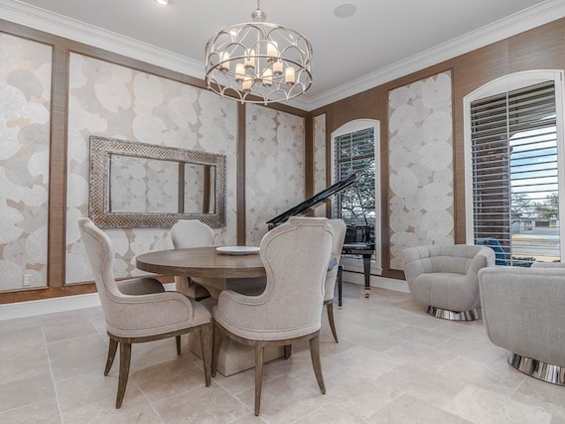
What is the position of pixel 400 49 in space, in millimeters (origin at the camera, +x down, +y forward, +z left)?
(-2186, 4387, -1577)

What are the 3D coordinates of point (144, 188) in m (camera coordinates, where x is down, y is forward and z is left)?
(-0.31, 4.15, 1.81)

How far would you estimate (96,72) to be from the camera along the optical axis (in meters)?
3.83

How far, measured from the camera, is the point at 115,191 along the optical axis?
392 centimetres

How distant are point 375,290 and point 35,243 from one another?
4.40 meters

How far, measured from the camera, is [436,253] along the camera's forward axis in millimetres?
4014

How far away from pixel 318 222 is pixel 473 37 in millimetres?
3864

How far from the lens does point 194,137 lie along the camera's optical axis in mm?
4631

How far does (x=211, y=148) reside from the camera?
15.8 ft

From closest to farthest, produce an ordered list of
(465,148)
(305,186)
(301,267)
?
(301,267), (465,148), (305,186)

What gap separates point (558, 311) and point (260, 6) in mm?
3682

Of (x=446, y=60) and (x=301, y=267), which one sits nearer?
(x=301, y=267)

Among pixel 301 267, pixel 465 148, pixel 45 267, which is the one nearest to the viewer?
pixel 301 267

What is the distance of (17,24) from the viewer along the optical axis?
3.34 m

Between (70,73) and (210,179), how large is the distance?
6.87ft

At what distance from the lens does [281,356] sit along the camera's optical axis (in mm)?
2412

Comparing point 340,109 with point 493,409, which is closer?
point 493,409

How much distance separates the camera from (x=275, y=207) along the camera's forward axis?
18.5ft

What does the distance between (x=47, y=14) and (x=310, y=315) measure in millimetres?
4223

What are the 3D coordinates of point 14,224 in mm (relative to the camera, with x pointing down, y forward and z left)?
(136, 3287, 2834)

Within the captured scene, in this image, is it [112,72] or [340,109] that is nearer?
[112,72]

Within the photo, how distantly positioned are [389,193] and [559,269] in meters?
2.99

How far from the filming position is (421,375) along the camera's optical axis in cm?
216
